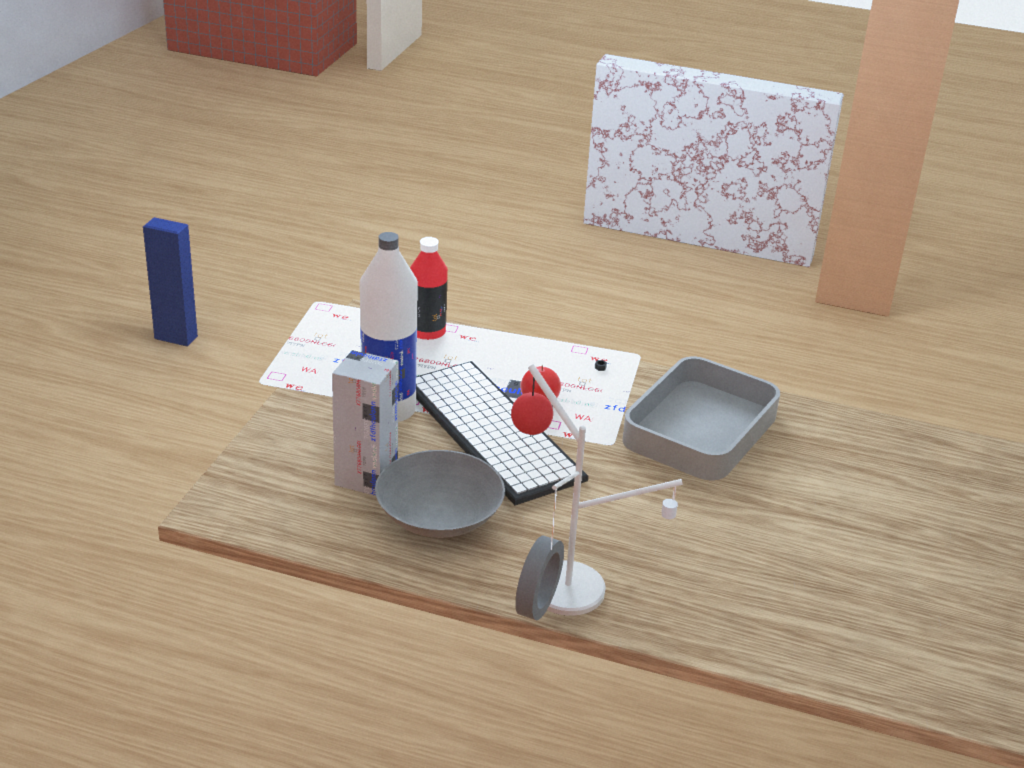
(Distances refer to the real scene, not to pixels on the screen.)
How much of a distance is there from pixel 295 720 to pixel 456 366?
82.3cm

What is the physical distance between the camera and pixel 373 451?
6.909 ft

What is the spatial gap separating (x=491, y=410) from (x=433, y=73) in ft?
11.241

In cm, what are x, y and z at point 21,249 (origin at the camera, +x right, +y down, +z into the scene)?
(-143.2, -39.3, 423.4)

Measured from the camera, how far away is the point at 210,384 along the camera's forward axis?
3702mm

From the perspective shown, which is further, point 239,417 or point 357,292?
point 357,292

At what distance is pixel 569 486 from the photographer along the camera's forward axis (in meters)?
2.186

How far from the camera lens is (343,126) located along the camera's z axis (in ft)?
16.617

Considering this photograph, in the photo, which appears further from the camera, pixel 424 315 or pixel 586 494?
pixel 424 315

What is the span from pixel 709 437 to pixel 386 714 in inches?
36.28

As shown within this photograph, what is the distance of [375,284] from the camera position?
2.179m

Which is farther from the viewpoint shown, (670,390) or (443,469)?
(670,390)

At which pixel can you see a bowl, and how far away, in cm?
(439, 492), 215.7 cm

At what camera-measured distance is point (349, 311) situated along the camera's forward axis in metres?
2.584

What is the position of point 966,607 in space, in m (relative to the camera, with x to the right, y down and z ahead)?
(0.629, 0.309, 2.008)

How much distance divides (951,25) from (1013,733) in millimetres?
2340

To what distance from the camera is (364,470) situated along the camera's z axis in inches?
83.91

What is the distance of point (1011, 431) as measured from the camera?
3699mm
